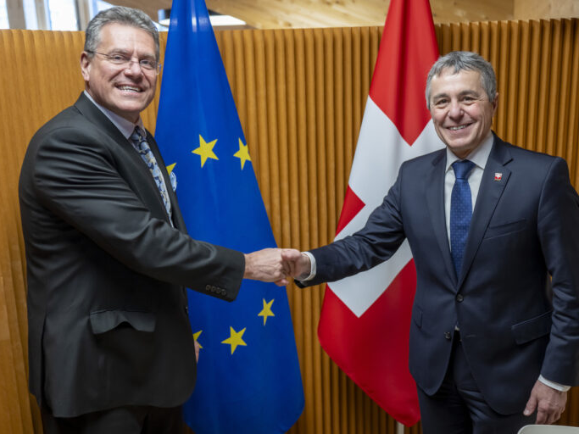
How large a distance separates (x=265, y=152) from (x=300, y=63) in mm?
465

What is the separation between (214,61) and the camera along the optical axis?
2246 mm

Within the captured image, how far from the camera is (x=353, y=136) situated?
270 cm

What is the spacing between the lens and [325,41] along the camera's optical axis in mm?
2591

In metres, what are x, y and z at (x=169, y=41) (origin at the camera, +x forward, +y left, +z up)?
(2.21, 0.50, 0.73)

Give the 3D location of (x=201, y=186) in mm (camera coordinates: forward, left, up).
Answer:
(2266, 373, 131)

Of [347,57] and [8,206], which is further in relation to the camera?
[347,57]

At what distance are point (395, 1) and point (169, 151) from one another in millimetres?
1181

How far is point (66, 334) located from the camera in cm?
159

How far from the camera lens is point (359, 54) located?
2.60 m

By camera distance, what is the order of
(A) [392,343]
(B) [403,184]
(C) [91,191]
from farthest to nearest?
(A) [392,343] > (B) [403,184] > (C) [91,191]

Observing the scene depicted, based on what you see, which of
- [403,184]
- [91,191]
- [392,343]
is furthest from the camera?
[392,343]

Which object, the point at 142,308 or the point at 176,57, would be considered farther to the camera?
the point at 176,57

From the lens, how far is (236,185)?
2.31 m

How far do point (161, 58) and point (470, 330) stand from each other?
176cm

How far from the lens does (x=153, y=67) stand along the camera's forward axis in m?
1.83

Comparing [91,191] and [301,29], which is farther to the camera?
[301,29]

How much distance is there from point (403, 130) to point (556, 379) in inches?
47.0

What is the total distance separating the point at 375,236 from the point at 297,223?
648 millimetres

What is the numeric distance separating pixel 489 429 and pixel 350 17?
3831 millimetres

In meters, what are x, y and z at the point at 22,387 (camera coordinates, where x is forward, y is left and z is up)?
(2.28, 1.13, -0.72)

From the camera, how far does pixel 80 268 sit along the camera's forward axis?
162 centimetres

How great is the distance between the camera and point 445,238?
1.81 metres
